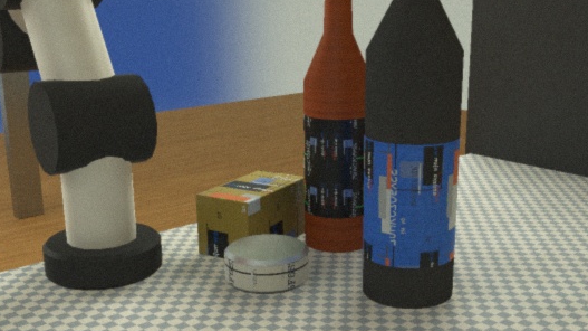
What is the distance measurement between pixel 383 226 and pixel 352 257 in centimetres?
14.8

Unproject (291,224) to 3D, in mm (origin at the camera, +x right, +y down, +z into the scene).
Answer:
(-2, 68, 886)

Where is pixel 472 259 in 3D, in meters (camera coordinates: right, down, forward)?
(0.194, 0.103, 0.820)

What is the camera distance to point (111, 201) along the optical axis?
0.76 metres

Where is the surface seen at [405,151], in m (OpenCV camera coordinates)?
(0.098, -0.012, 0.667)

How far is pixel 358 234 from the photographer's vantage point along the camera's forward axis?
85.1 centimetres

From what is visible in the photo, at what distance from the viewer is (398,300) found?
701 mm

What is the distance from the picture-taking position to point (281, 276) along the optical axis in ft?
2.41

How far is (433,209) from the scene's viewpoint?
2.233ft

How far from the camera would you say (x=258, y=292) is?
2.418ft

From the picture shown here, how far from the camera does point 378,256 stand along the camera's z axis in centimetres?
70.3

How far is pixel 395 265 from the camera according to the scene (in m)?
0.69

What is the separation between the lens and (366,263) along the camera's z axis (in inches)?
28.45
